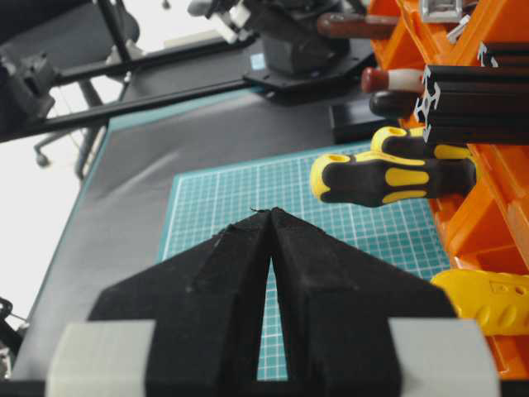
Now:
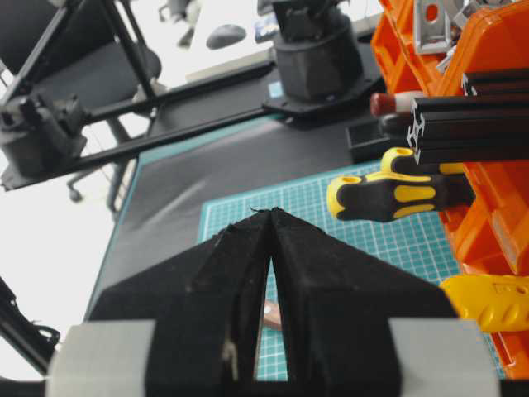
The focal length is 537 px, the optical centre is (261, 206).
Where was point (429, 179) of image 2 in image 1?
[423, 162]
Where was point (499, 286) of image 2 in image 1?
[496, 285]
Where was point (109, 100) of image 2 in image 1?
[81, 61]
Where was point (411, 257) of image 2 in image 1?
[390, 245]
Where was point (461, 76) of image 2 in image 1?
[478, 46]
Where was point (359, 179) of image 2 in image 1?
[347, 159]
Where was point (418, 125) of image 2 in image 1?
[431, 96]
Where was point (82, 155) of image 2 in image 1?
[48, 116]
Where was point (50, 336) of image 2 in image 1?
[1, 307]
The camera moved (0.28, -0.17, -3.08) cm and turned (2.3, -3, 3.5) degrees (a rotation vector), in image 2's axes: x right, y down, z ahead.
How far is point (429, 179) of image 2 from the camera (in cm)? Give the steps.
In image 1: (423, 162)
Lens distortion: small
With the camera's turn undone = (423, 162) rotated by (-2.3, 3, -3.5) degrees = (451, 172)
Shift in x = 451 - 429 = 22 px
Pixels from centre = 451 - 261 = 190 px
Depth = (focal length * move right - pixels from centre * move ahead) / shift = (537 * 0.28 - 190 * (-3.08)) / 22 = (150.36 - (-585.2)) / 22 = 735.56 / 22 = 33.4 cm
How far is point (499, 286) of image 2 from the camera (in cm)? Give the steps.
In image 1: (496, 285)
Lens distortion: small
With the camera's turn undone = (496, 285) rotated by (-2.3, 3, -3.5) degrees = (537, 294)
Shift in x = 537 - 499 = 38 px
Pixels from centre = 537 - 261 = 276 px
Depth = (focal length * move right - pixels from centre * move ahead) / shift = (537 * 0.28 - 276 * (-3.08)) / 38 = (150.36 - (-850.08)) / 38 = 1000.44 / 38 = 26.3 cm
